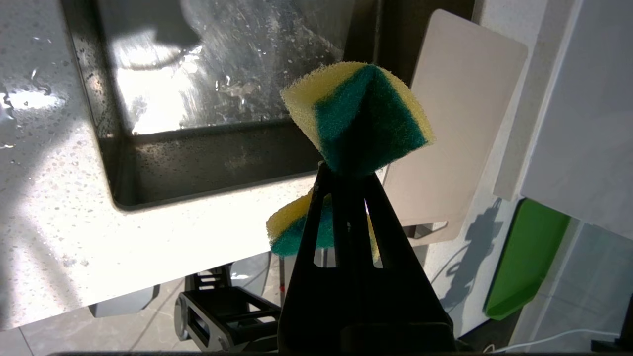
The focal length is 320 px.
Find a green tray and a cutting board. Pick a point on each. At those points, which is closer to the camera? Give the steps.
Green tray: at (539, 224), depth ≈ 84.4 cm
Cutting board: at (471, 60), depth ≈ 48.0 cm
Comparison: 48.0 < 84.4
Closer: cutting board
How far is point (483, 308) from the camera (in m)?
0.871
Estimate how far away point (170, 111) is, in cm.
50.9
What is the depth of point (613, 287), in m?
0.887
